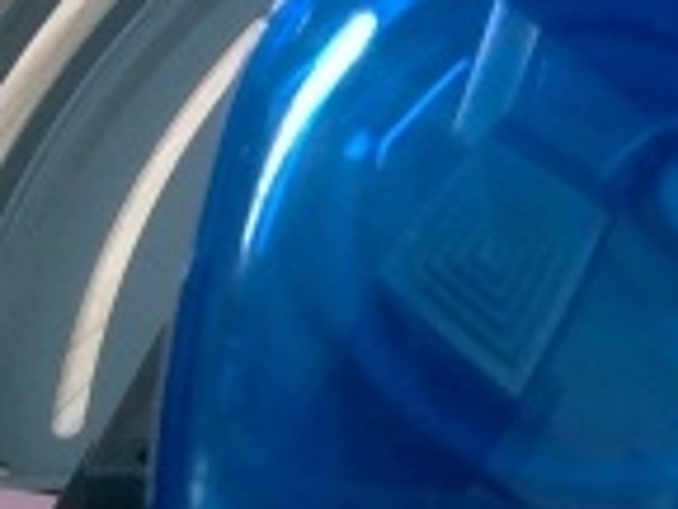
How far from the camera would you say the surface at (x=30, y=124) is?
Approx. 25.0 centimeters.
From the camera, how far is the surface at (x=105, y=124)?
Approx. 25.7 centimeters.
How far is the surface at (x=54, y=308) from me, looking through this camera?
Approx. 23.4 centimeters.
